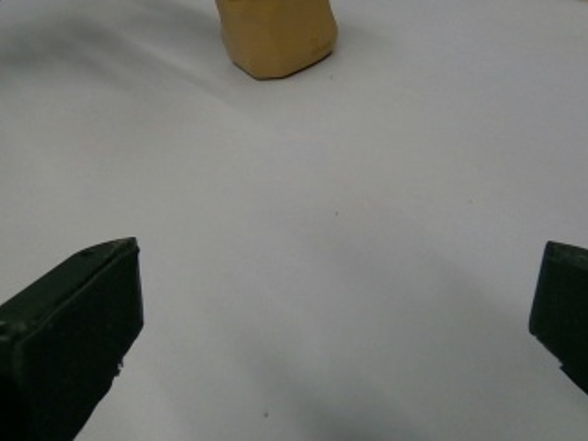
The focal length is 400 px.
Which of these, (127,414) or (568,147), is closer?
(127,414)

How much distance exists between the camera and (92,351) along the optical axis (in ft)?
0.23

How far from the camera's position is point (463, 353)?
145 mm

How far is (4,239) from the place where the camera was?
8.65 inches

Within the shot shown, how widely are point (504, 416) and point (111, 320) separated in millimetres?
125

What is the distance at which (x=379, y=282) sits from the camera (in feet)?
0.55

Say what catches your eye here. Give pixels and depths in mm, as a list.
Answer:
- holder [276,37]: 265 mm

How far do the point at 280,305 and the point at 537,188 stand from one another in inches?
5.27

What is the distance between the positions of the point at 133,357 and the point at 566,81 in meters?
0.28

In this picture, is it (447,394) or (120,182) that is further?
(120,182)

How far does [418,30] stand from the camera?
0.31 metres

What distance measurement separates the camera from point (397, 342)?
0.15 metres

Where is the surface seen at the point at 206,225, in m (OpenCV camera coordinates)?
(-0.045, 0.002, 0.205)

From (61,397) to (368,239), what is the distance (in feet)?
0.47

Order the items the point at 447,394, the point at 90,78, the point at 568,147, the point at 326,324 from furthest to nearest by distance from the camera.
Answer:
the point at 90,78, the point at 568,147, the point at 326,324, the point at 447,394

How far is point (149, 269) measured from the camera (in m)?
0.19

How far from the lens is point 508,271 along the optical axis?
16.3cm

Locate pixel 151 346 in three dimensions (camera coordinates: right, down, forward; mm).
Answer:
(-59, 52, 165)
